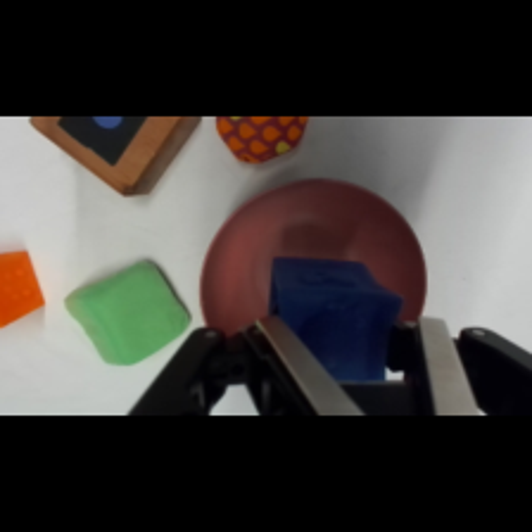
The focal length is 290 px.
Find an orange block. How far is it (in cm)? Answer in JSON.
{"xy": [17, 286], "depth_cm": 26.3}
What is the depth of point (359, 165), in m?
0.26
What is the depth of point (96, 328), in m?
0.25
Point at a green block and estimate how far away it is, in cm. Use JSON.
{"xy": [129, 312], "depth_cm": 25.1}
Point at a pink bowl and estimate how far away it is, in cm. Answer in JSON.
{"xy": [250, 243], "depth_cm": 26.2}
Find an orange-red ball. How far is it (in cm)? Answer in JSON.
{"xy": [262, 134], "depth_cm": 20.6}
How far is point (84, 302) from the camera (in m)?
0.24
